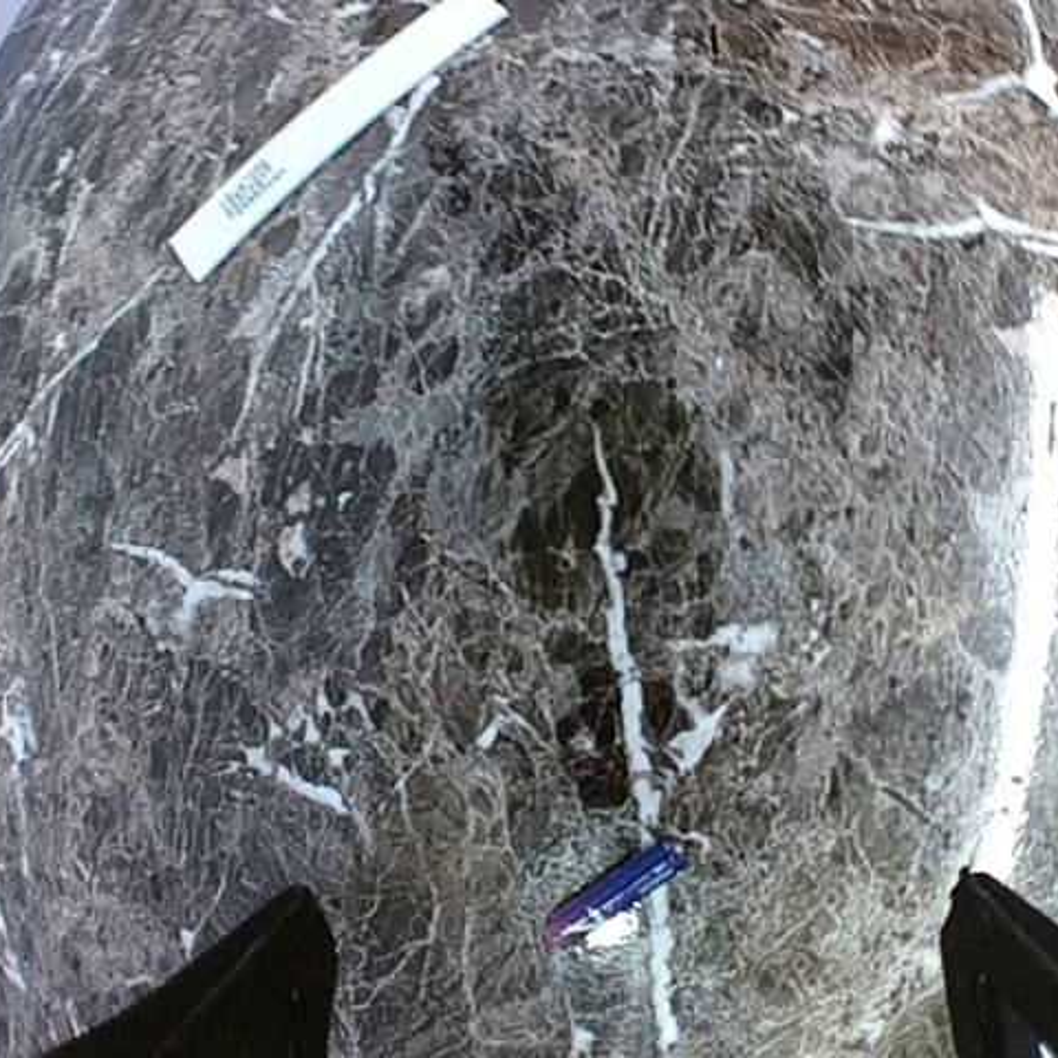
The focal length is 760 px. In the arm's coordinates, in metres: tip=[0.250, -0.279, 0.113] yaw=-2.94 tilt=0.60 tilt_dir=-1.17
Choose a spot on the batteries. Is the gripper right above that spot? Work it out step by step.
Batteries: at (616, 891)
Spot straight below the gripper: (689, 800)
Offset right in the image ≈ -0.019 m
Offset up in the image ≈ -0.023 m
Image right, in the arm's axes = (cos(yaw), sin(yaw)) = (cos(-2.94), sin(-2.94)) = (-0.980, -0.200)
Image up, in the arm's axes = (-sin(yaw), cos(yaw)) = (0.200, -0.980)
Move = offset right · image right + offset up · image up = -0.019 · (-0.980, -0.200) + (-0.023) · (0.200, -0.980) = (0.014, 0.026) m
Goal = tip + move = (0.250, -0.279) + (0.014, 0.026) = (0.264, -0.253) m
Length of the move = √(0.014² + 0.026²) = 0.030 m
Lined up (within 0.02 m)? 0.030 ≥ 0.02, so no
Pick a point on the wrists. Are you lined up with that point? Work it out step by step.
Wrists: at (333, 137)
Spot straight below the gripper: (689, 800)
Offset right in the image ≈ -0.119 m
Offset up in the image ≈ 0.219 m
Image right, in the arm's axes = (cos(yaw), sin(yaw)) = (cos(-2.94), sin(-2.94)) = (-0.980, -0.200)
Image up, in the arm's axes = (-sin(yaw), cos(yaw)) = (0.200, -0.980)
Move = offset right · image right + offset up · image up = -0.119 · (-0.980, -0.200) + 0.219 · (0.200, -0.980) = (0.160, -0.191) m
Goal = tip + move = (0.250, -0.279) + (0.160, -0.191) = (0.410, -0.470) m
Length of the move = √(0.160² + (-0.191)²) = 0.249 m
Lined up (within 0.02 m)? 0.249 ≥ 0.02, so no
